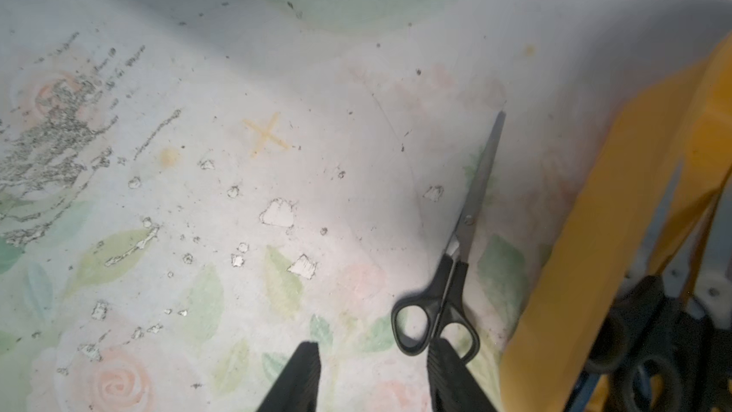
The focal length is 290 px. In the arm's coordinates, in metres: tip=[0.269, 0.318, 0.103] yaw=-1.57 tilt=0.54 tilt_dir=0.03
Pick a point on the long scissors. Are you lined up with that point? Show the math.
Long scissors: at (437, 299)
Going straight down, the gripper lands at: (369, 282)
Gap right in the image ≈ 0.043 m
Gap up in the image ≈ -0.009 m
Image right, in the arm's axes = (cos(yaw), sin(yaw)) = (cos(-1.57), sin(-1.57)) = (0.001, -1.000)
Image up, in the arm's axes = (-sin(yaw), cos(yaw)) = (1.000, 0.001)
Move = gap right * image right + gap up * image up = 0.043 * (0.001, -1.000) + (-0.009) * (1.000, 0.001) = (-0.009, -0.043) m
New position = tip + move = (0.269, 0.318) + (-0.009, -0.043) = (0.260, 0.275) m
Distance to move = sqrt((-0.009)^2 + (-0.043)^2) = 0.044 m
Lined up (within 0.02 m)? 0.044 >= 0.02, so no
